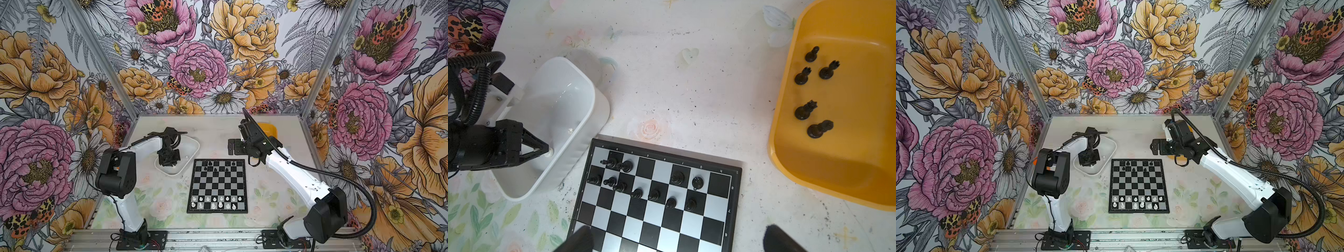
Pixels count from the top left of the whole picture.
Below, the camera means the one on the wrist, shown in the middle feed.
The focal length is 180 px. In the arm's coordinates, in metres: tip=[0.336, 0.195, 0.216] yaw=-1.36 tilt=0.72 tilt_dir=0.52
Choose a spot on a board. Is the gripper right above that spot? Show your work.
Board: at (649, 229)
Where the gripper would land: (708, 195)
Gap right in the picture ~ -0.098 m
Gap up in the picture ~ -0.052 m
Picture right, in the arm's axes = (cos(yaw), sin(yaw)) = (cos(-1.36), sin(-1.36)) = (0.209, -0.978)
Picture up, in the arm's axes = (-sin(yaw), cos(yaw)) = (0.978, 0.209)
Move = gap right * picture right + gap up * picture up = -0.098 * (0.209, -0.978) + (-0.052) * (0.978, 0.209) = (-0.071, 0.085) m
Goal = tip + move = (0.336, 0.195) + (-0.071, 0.085) = (0.265, 0.280) m
Length of the move = sqrt((-0.071)**2 + 0.085**2) = 0.111 m
Lined up (within 0.02 m)? 0.111 >= 0.02, so no
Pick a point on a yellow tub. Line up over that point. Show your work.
Yellow tub: at (786, 131)
Where the gripper would land: (708, 195)
Gap right in the picture ~ 0.123 m
Gap up in the picture ~ 0.091 m
Picture right, in the arm's axes = (cos(yaw), sin(yaw)) = (cos(-1.36), sin(-1.36)) = (0.209, -0.978)
Picture up, in the arm's axes = (-sin(yaw), cos(yaw)) = (0.978, 0.209)
Move = gap right * picture right + gap up * picture up = 0.123 * (0.209, -0.978) + 0.091 * (0.978, 0.209) = (0.115, -0.101) m
Goal = tip + move = (0.336, 0.195) + (0.115, -0.101) = (0.451, 0.094) m
Length of the move = sqrt(0.115**2 + (-0.101)**2) = 0.153 m
Lined up already (within 0.02 m)? 0.153 >= 0.02, so no
